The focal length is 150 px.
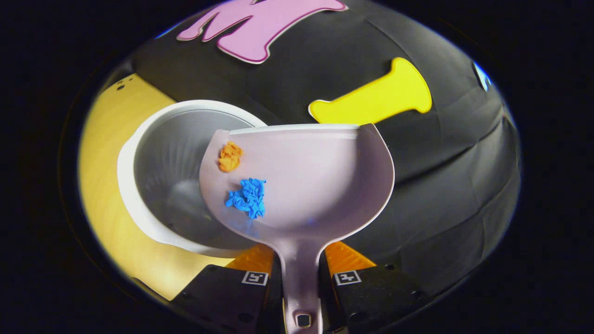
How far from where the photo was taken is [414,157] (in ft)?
1.187

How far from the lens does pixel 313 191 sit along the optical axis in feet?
0.523

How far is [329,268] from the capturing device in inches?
3.05

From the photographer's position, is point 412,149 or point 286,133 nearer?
point 286,133

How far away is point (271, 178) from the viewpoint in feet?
0.543

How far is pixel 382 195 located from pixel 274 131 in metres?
0.149

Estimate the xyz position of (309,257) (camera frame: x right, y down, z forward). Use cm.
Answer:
(0.9, 7.5, 9.5)

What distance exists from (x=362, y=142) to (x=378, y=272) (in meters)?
0.160

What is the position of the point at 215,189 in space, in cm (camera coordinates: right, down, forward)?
(-8.8, 2.3, 14.1)

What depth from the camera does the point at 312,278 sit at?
7.9 centimetres

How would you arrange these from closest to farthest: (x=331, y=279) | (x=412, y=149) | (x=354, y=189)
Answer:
(x=331, y=279) < (x=354, y=189) < (x=412, y=149)

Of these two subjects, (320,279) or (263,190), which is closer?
(320,279)

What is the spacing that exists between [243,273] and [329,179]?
0.134 m

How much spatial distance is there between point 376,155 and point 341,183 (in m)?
0.054

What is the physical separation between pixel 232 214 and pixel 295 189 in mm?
73

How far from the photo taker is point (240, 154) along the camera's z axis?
0.175 meters

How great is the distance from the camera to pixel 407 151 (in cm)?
35.1

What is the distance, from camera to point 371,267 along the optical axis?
0.211 ft

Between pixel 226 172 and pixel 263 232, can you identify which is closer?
pixel 263 232

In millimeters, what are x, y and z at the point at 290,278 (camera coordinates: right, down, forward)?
(-5, 88, 80)

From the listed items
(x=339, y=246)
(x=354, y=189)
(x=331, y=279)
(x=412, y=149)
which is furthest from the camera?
(x=412, y=149)

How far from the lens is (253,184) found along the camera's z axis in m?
0.161

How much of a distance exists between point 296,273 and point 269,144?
15.8 centimetres
